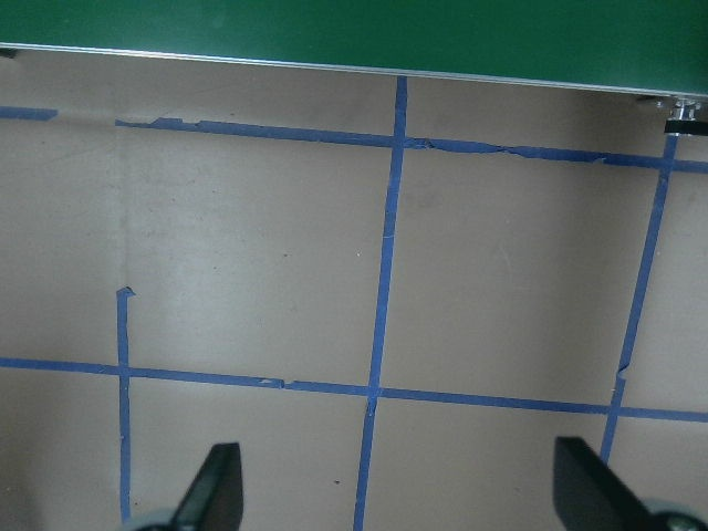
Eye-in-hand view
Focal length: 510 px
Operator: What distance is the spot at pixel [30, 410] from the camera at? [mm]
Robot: 516 mm
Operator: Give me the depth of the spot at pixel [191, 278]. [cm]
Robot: 48.2 cm
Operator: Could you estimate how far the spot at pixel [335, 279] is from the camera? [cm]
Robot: 48.0 cm
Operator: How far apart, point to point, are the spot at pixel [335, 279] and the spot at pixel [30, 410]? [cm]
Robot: 34.1 cm
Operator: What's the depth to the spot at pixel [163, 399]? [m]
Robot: 0.511 m
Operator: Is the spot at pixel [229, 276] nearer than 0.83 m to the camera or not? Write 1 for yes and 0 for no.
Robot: 1
